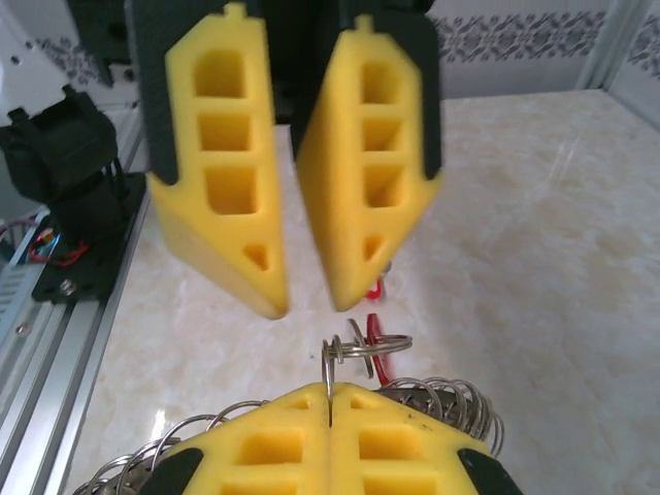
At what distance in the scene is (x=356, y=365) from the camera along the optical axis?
0.332 m

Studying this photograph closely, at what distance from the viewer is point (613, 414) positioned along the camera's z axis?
11.85 inches

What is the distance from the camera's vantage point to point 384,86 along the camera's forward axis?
0.097 metres

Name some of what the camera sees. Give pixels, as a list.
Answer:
- red tag [378,331]
- keyring [454,397]

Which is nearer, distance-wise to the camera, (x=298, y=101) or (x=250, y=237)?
(x=250, y=237)

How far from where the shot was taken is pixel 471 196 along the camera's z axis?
0.483m

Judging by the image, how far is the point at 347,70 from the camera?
3.55 inches

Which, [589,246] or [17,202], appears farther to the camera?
[17,202]

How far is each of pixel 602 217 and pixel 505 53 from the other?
0.375 meters

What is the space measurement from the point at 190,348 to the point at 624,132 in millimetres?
648

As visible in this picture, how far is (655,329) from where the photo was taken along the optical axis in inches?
13.84

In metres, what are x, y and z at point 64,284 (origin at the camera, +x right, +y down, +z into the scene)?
(-0.252, 0.031, 0.381)

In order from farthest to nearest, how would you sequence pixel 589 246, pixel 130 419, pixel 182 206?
pixel 589 246 → pixel 130 419 → pixel 182 206

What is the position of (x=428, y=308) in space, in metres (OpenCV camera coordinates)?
(0.090, 0.052, 0.371)

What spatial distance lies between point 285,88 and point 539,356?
1.021 feet

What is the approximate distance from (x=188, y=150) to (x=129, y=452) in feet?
0.943

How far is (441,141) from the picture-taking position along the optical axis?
97 millimetres

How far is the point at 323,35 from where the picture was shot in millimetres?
102
